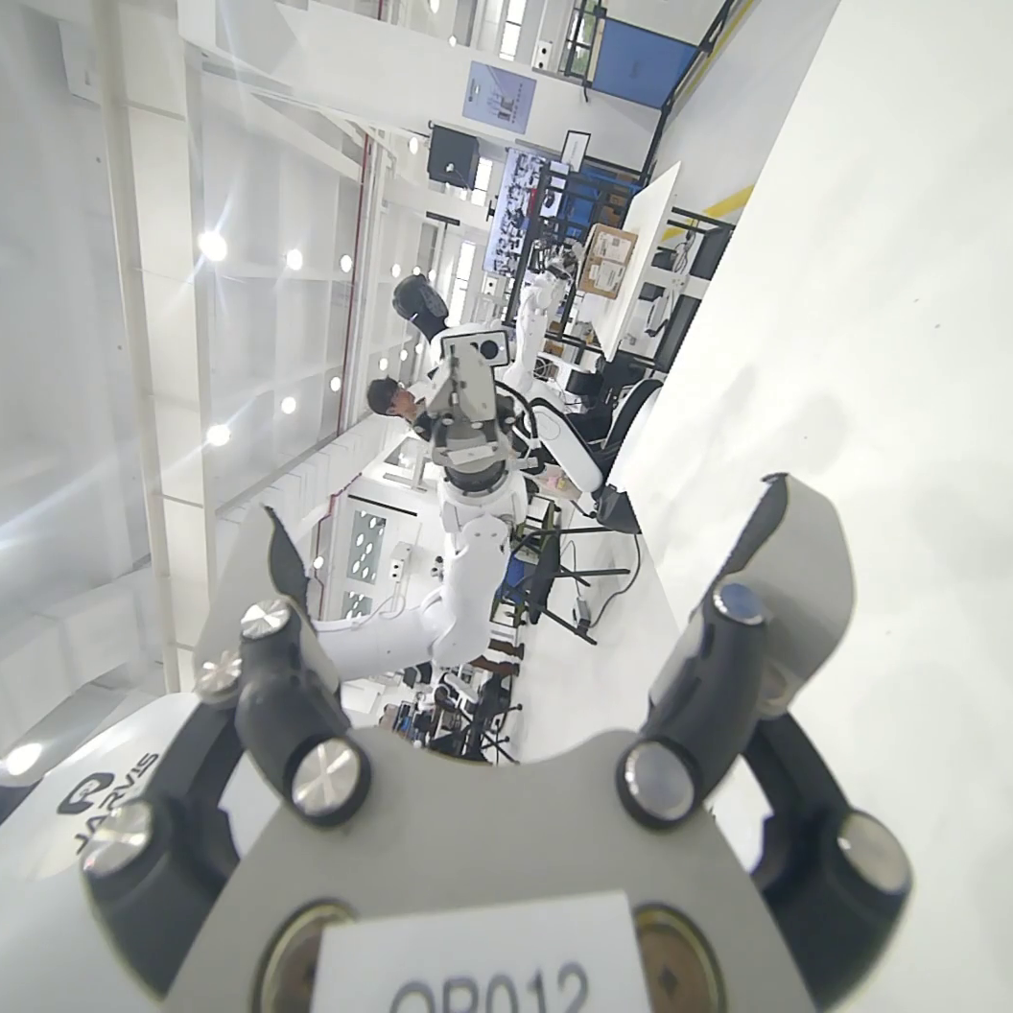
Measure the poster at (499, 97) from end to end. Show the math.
Actual size ≈ 59.9 cm
Edges: (467, 88), (530, 107)
Apparent size = √((530 - 467)² + (107 - 88)²) = 66 px
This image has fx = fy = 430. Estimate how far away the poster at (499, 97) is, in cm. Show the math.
Distance from the camera = focal length · actual size / apparent size = 430 · 59.9 / 66 = 390.3 cm
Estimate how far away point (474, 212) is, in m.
5.410
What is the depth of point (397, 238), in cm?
557.4
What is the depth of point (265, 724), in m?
0.065
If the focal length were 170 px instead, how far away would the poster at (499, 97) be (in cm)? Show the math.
Distance from the camera = focal length · actual size / apparent size = 170 · 59.9 / 66 = 154.3 cm
